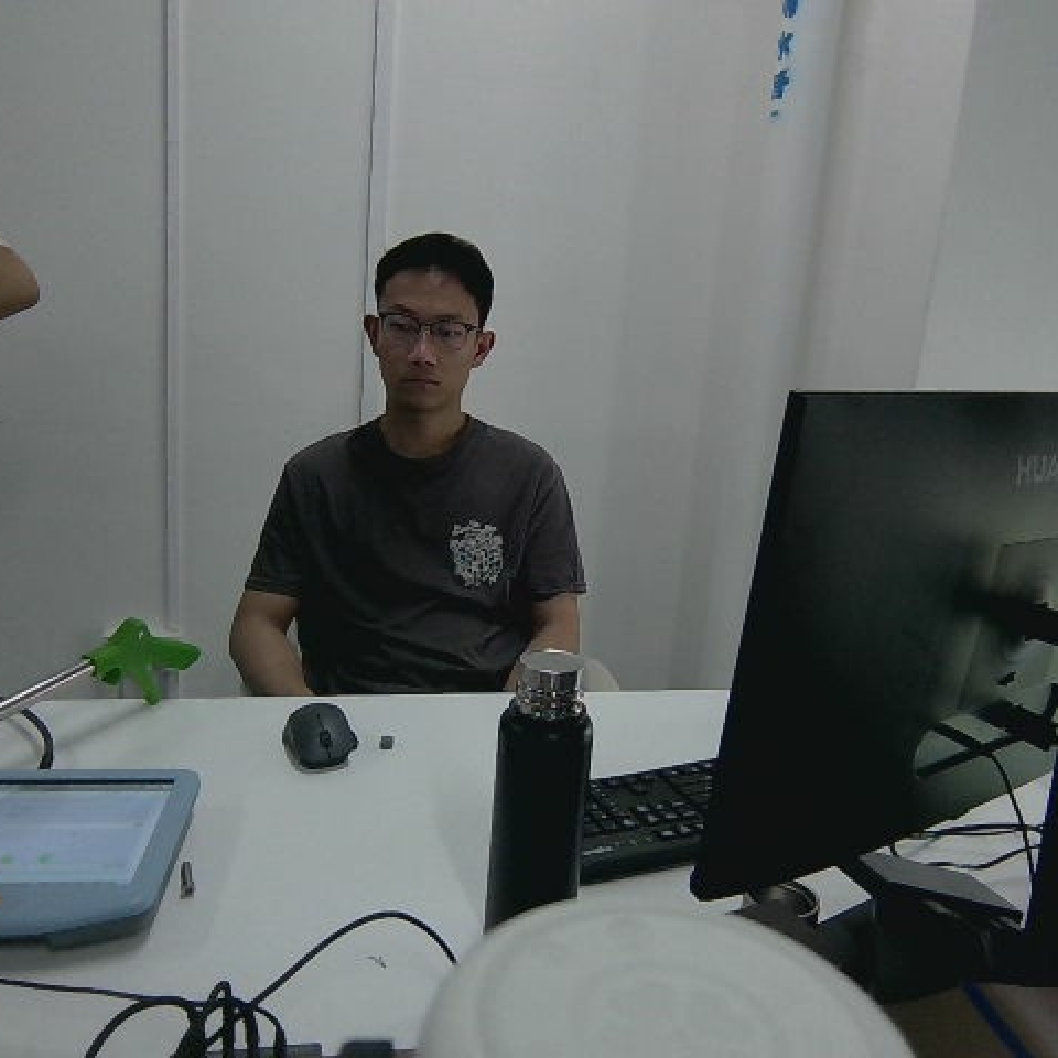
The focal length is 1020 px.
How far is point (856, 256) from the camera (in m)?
2.04
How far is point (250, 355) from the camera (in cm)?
226.0
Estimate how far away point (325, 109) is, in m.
2.17
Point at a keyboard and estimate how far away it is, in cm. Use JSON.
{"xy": [642, 825], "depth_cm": 92.8}
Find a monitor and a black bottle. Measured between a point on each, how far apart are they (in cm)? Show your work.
Monitor: pixel (940, 527), depth ≈ 62.8 cm
Black bottle: pixel (543, 737), depth ≈ 72.8 cm
Difference in the image plane ≈ 28.6 cm
Depth difference = 72.8 - 62.8 = 10.0 cm
Straight-line distance = sqrt(difference in the image plane^2 + depth difference^2) = sqrt(28.6^2 + 10.0^2) = 30.3 cm
